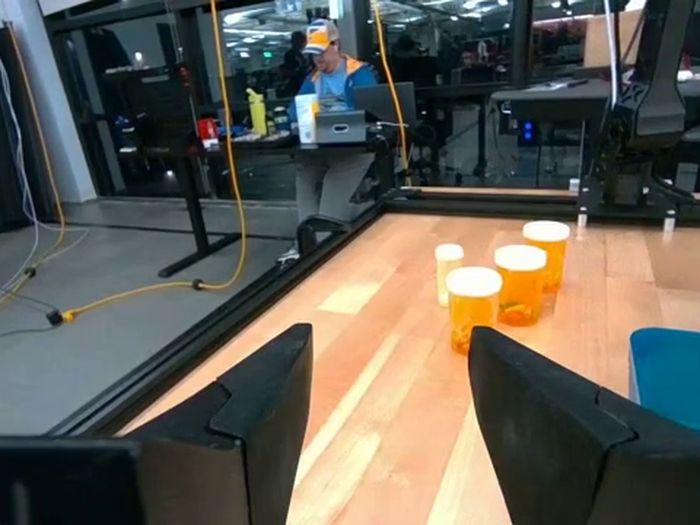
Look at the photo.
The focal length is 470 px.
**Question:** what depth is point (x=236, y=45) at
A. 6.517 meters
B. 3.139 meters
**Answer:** B. 3.139 meters

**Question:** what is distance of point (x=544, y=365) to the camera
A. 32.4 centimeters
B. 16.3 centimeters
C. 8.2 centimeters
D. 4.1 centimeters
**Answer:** C. 8.2 centimeters

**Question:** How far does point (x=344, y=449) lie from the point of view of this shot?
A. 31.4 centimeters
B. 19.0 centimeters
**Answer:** A. 31.4 centimeters

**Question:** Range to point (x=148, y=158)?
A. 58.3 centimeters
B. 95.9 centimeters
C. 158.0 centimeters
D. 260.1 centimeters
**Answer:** D. 260.1 centimeters

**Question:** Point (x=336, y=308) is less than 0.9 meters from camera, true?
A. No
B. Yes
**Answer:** B. Yes

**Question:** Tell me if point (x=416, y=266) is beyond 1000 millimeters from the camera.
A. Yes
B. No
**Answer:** B. No

